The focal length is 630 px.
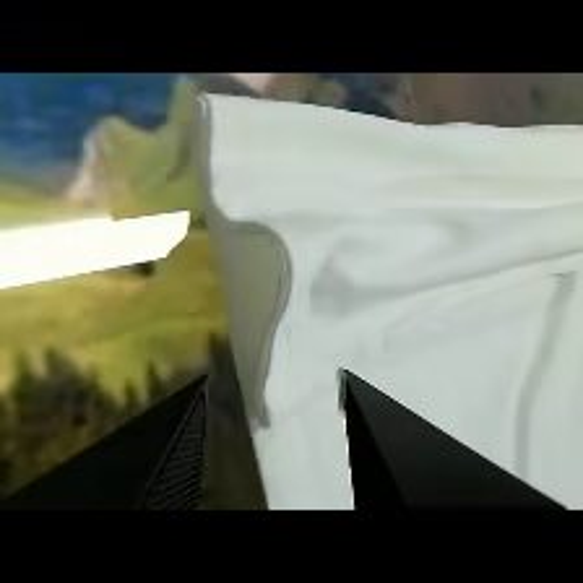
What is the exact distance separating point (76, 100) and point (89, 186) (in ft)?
0.120

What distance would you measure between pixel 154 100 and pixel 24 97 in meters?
0.055

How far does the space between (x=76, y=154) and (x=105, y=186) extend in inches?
0.65

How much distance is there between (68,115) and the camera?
25.4 centimetres

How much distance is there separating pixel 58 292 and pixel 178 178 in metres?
0.073

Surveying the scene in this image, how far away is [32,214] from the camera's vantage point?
9.49 inches

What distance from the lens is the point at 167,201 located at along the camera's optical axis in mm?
271

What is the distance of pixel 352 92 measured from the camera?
1.132 feet

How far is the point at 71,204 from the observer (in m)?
0.249

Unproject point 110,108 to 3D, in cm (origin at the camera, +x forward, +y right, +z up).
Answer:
(26.4, -6.8, 8.2)

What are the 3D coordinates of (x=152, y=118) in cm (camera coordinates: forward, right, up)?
(27.3, -5.2, 8.0)

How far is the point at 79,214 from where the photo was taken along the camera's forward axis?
0.250m

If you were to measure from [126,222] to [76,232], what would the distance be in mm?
21

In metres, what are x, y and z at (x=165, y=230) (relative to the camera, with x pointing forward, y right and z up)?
(0.268, -0.046, 0.031)

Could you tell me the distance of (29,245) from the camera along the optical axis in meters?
0.239

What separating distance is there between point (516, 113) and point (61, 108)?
31.0cm

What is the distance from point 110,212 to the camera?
10.11 inches

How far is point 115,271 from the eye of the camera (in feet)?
0.833
